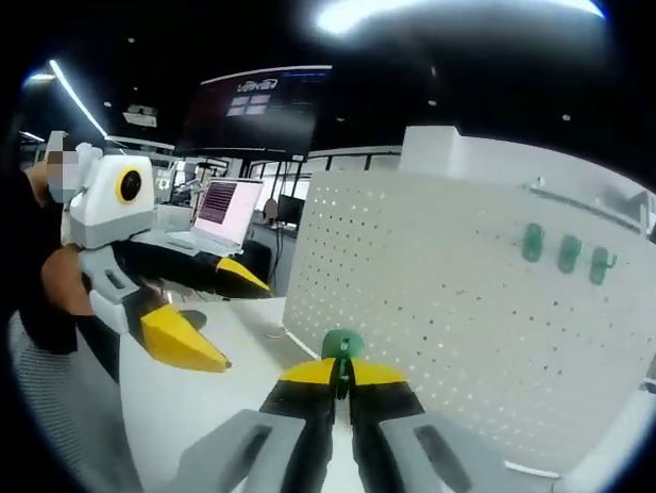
The camera sees the small green hook assembly @ x=342, y=345 at a depth of 12 centimeters.
The camera is separated from the spot at pixel x=413, y=83 by 186 centimeters.
The distance from the camera to the spot at pixel x=207, y=228 is 77 centimeters.
The direct distance between the small green hook assembly @ x=342, y=345 and the spot at pixel x=207, y=228 works out to 81 centimeters.
By my estimate, the spot at pixel x=408, y=143 is 273 centimeters from the camera.
Checking the spot at pixel x=222, y=96 against the spot at pixel x=518, y=296, the farther from the camera turns out to be the spot at pixel x=222, y=96.
The distance from the camera to the spot at pixel x=506, y=189 is 20 centimeters.
The spot at pixel x=259, y=169 and the spot at pixel x=518, y=296 sit about 721 centimeters from each other.
